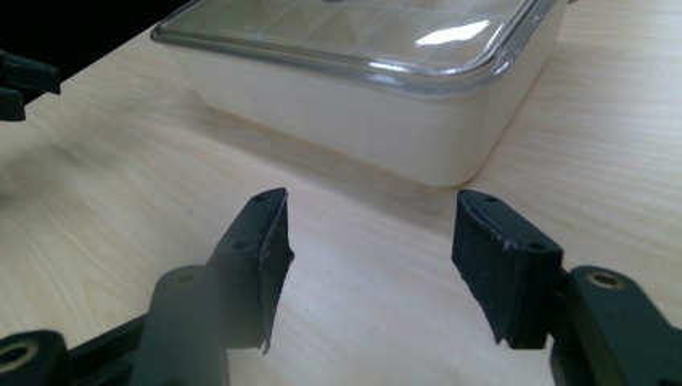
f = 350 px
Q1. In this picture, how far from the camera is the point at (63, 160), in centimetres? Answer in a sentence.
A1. The z-distance from the camera to the point at (63, 160) is 35.9 centimetres.

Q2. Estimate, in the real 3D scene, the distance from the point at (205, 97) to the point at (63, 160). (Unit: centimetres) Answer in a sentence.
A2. The straight-line distance between the point at (205, 97) and the point at (63, 160) is 17.1 centimetres.

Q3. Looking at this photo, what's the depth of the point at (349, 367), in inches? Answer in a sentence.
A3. The z-distance from the camera to the point at (349, 367) is 6.5 inches.

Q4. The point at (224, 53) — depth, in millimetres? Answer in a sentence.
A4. The depth of the point at (224, 53) is 235 millimetres.

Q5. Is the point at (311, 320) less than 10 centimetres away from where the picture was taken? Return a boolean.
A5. False

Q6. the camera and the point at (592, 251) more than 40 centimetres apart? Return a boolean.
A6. False

